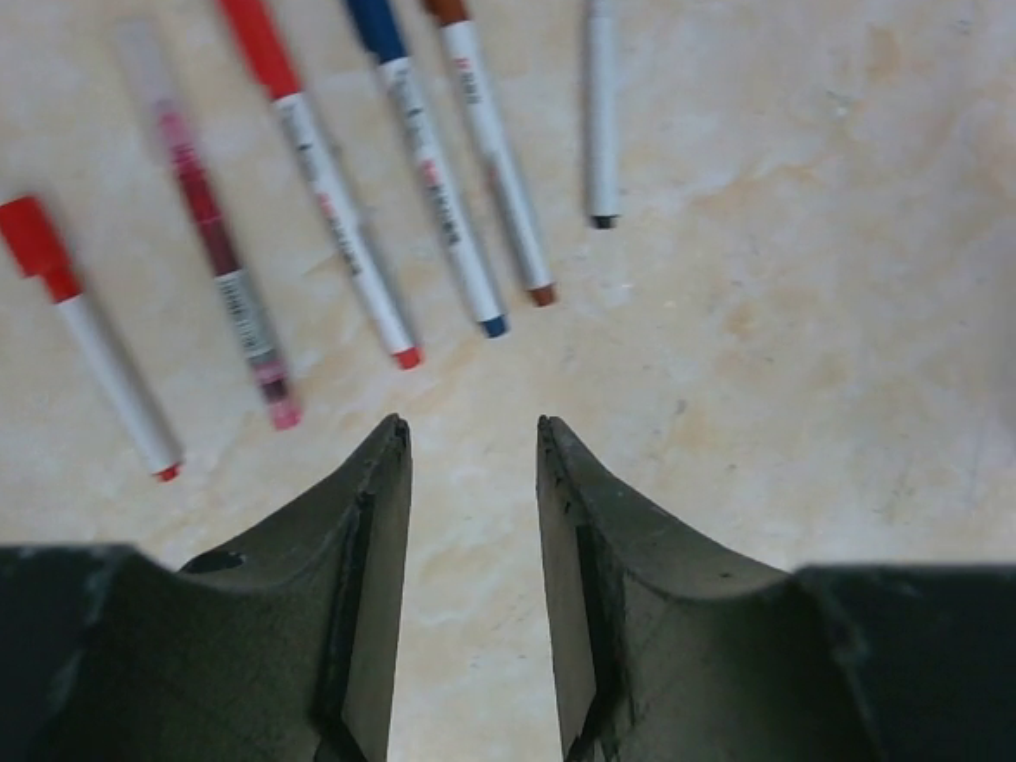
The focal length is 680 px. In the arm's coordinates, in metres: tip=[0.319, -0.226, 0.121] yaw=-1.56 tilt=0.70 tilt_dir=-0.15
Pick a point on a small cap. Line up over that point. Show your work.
Small cap: pixel (495, 329)
Going straight down, the gripper lands at: (440, 350)
Offset right in the image ≈ 0.019 m
Offset up in the image ≈ 0.009 m
Image right, in the arm's axes = (cos(yaw), sin(yaw)) = (cos(-1.56), sin(-1.56)) = (0.011, -1.000)
Image up, in the arm's axes = (-sin(yaw), cos(yaw)) = (1.000, 0.011)
Move = offset right · image right + offset up · image up = 0.019 · (0.011, -1.000) + 0.009 · (1.000, 0.011) = (0.009, -0.019) m
Target = tip + move = (0.319, -0.226) + (0.009, -0.019) = (0.328, -0.245) m
Length of the move = √(0.009² + (-0.019)²) = 0.021 m
Lined up before the move (within 0.02 m)? 0.021 ≥ 0.02, so no
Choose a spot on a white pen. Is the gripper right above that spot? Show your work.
White pen: pixel (603, 152)
Going straight down, the gripper lands at: (440, 350)
Offset right in the image ≈ 0.059 m
Offset up in the image ≈ 0.071 m
Image right, in the arm's axes = (cos(yaw), sin(yaw)) = (cos(-1.56), sin(-1.56)) = (0.011, -1.000)
Image up, in the arm's axes = (-sin(yaw), cos(yaw)) = (1.000, 0.011)
Move = offset right · image right + offset up · image up = 0.059 · (0.011, -1.000) + 0.071 · (1.000, 0.011) = (0.072, -0.058) m
Target = tip + move = (0.319, -0.226) + (0.072, -0.058) = (0.391, -0.284) m
Length of the move = √(0.072² + (-0.058)²) = 0.092 m
Lined up (within 0.02 m)? 0.092 ≥ 0.02, so no
